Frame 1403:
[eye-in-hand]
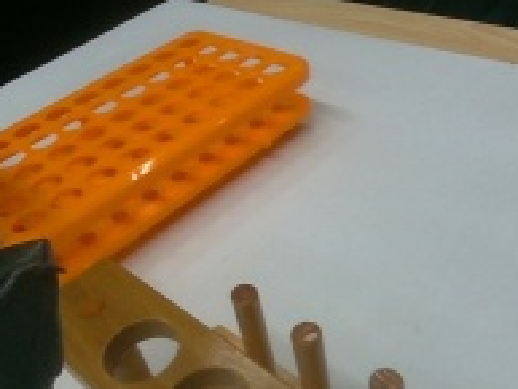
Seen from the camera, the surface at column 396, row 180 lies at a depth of 0.34m.
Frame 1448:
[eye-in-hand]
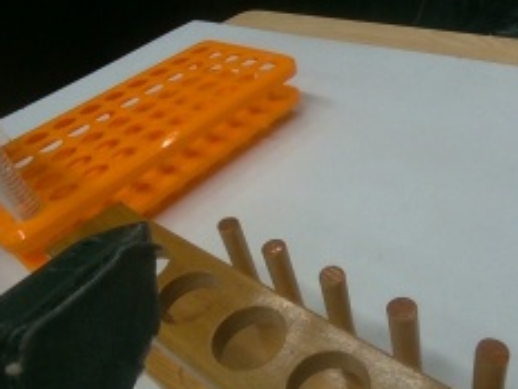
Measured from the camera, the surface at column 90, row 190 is 0.32m away.
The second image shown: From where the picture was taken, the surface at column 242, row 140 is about 0.38m away.
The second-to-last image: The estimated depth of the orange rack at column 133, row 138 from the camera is 0.34m.
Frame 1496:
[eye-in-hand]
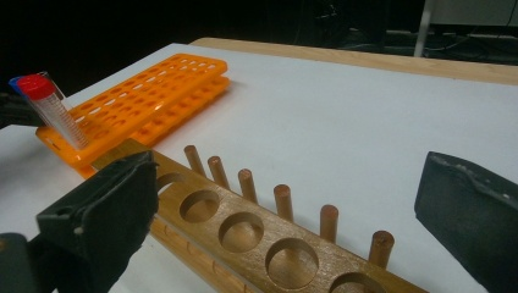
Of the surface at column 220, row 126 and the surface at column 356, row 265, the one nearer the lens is the surface at column 356, row 265.
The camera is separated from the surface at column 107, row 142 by 0.29m.
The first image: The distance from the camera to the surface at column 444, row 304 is 0.26m.
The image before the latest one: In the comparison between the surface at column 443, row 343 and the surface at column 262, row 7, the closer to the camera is the surface at column 443, row 343.
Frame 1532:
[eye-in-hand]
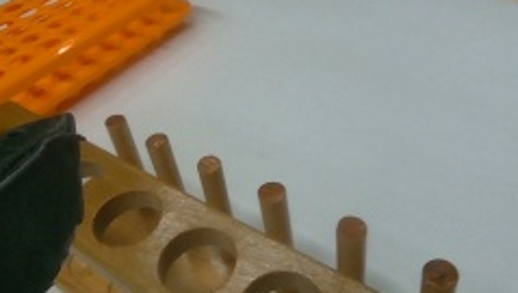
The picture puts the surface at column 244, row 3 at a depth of 0.44m.
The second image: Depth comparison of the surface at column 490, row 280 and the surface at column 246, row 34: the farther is the surface at column 246, row 34.
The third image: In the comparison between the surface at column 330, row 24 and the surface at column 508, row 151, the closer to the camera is the surface at column 508, row 151.
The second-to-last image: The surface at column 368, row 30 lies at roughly 1.72m from the camera.
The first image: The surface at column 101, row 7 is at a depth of 1.28m.
